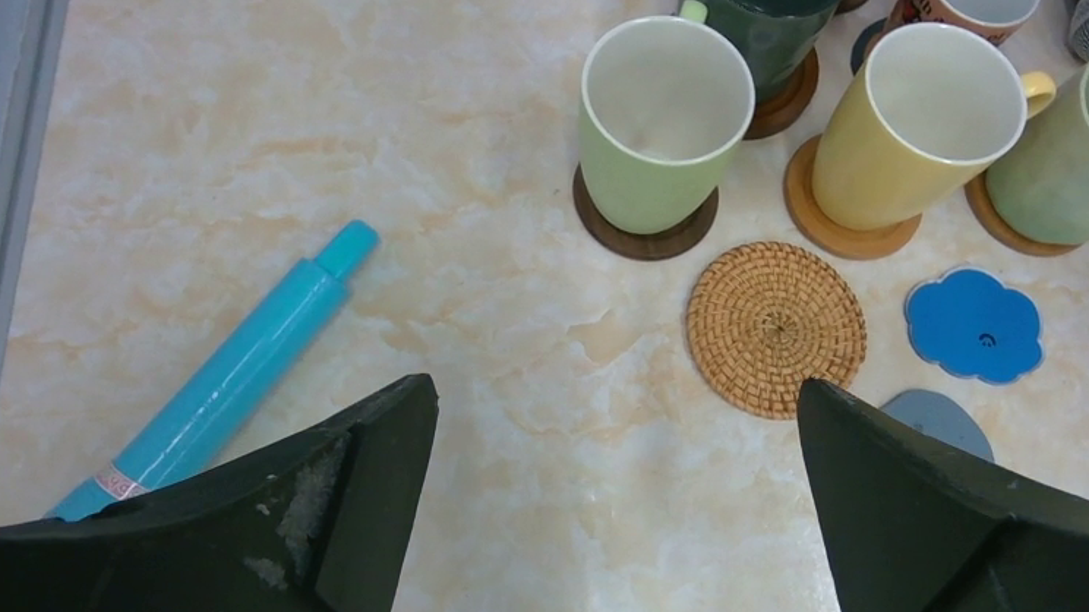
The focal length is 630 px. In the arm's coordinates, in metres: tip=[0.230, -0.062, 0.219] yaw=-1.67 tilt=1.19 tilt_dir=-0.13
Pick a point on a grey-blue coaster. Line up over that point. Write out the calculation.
Grey-blue coaster: pixel (922, 409)
Spot straight below the gripper: (582, 468)
Offset right in the image ≈ 0.198 m
Offset up in the image ≈ 0.036 m
Image right, in the arm's axes = (cos(yaw), sin(yaw)) = (cos(-1.67), sin(-1.67)) = (-0.099, -0.995)
Image up, in the arm's axes = (-sin(yaw), cos(yaw)) = (0.995, -0.099)
Move = offset right × image right + offset up × image up = 0.198 × (-0.099, -0.995) + 0.036 × (0.995, -0.099) = (0.016, -0.201) m
New position = tip + move = (0.230, -0.062) + (0.016, -0.201) = (0.246, -0.263) m
Distance to move = √(0.016² + (-0.201)²) = 0.202 m
Lined up before moving (within 0.02 m)? 0.202 ≥ 0.02, so no
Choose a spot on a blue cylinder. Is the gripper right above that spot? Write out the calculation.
Blue cylinder: pixel (173, 451)
Spot straight below the gripper: (582, 468)
Offset right in the image ≈ -0.197 m
Offset up in the image ≈ 0.002 m
Image right, in the arm's axes = (cos(yaw), sin(yaw)) = (cos(-1.67), sin(-1.67)) = (-0.099, -0.995)
Image up, in the arm's axes = (-sin(yaw), cos(yaw)) = (0.995, -0.099)
Move = offset right × image right + offset up × image up = -0.197 × (-0.099, -0.995) + 0.002 × (0.995, -0.099) = (0.021, 0.196) m
New position = tip + move = (0.230, -0.062) + (0.021, 0.196) = (0.251, 0.134) m
Distance to move = √(0.021² + 0.196²) = 0.197 m
Lined up (within 0.02 m)? 0.197 ≥ 0.02, so no
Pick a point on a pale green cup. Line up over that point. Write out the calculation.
Pale green cup: pixel (1069, 170)
Spot straight below the gripper: (582, 468)
Offset right in the image ≈ 0.259 m
Offset up in the image ≈ 0.154 m
Image right, in the arm's axes = (cos(yaw), sin(yaw)) = (cos(-1.67), sin(-1.67)) = (-0.099, -0.995)
Image up, in the arm's axes = (-sin(yaw), cos(yaw)) = (0.995, -0.099)
Move = offset right × image right + offset up × image up = 0.259 × (-0.099, -0.995) + 0.154 × (0.995, -0.099) = (0.128, -0.273) m
New position = tip + move = (0.230, -0.062) + (0.128, -0.273) = (0.358, -0.335) m
Distance to move = √(0.128² + (-0.273)²) = 0.302 m
Lined up before moving (within 0.02 m)? 0.302 ≥ 0.02, so no
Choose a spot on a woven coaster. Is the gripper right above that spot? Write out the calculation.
Woven coaster: pixel (776, 316)
Spot straight below the gripper: (582, 468)
Offset right in the image ≈ 0.113 m
Offset up in the image ≈ 0.089 m
Image right, in the arm's axes = (cos(yaw), sin(yaw)) = (cos(-1.67), sin(-1.67)) = (-0.099, -0.995)
Image up, in the arm's axes = (-sin(yaw), cos(yaw)) = (0.995, -0.099)
Move = offset right × image right + offset up × image up = 0.113 × (-0.099, -0.995) + 0.089 × (0.995, -0.099) = (0.077, -0.121) m
New position = tip + move = (0.230, -0.062) + (0.077, -0.121) = (0.307, -0.183) m
Distance to move = √(0.077² + (-0.121)²) = 0.143 m
Lined up (within 0.02 m)? 0.143 ≥ 0.02, so no
